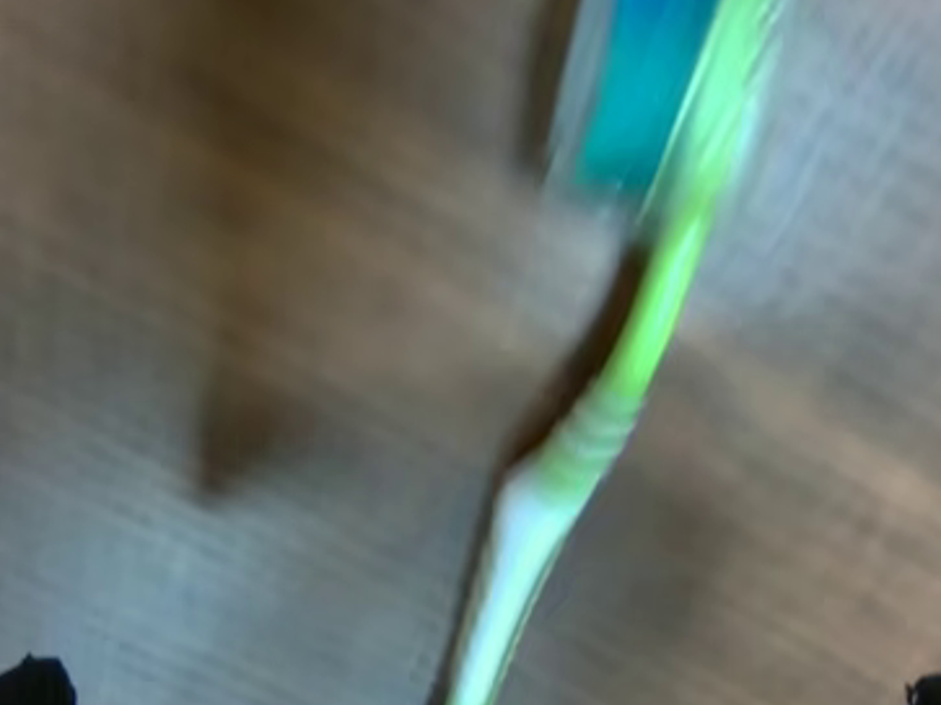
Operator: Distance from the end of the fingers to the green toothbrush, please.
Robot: 3.5 cm.
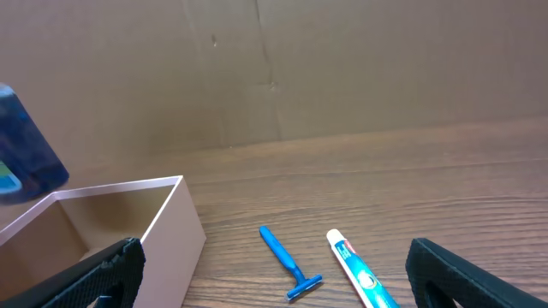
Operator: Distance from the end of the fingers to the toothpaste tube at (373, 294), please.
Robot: 20.4 cm.
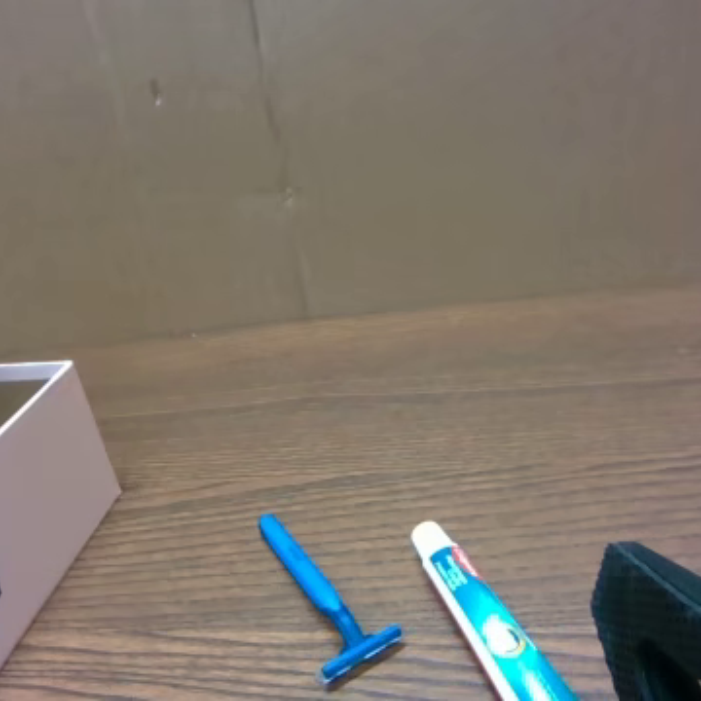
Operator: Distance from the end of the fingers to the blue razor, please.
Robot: 21.5 cm.
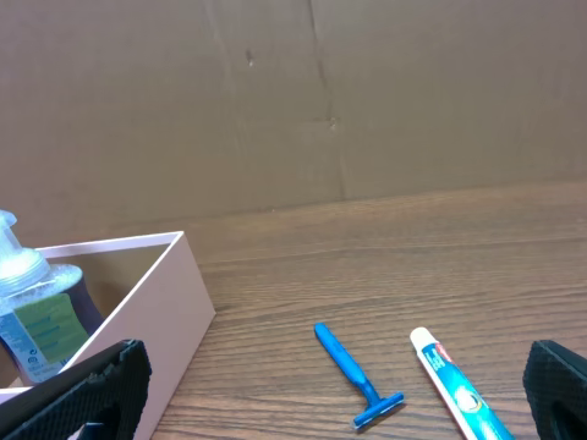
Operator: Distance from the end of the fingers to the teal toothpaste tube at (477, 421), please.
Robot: 20.4 cm.
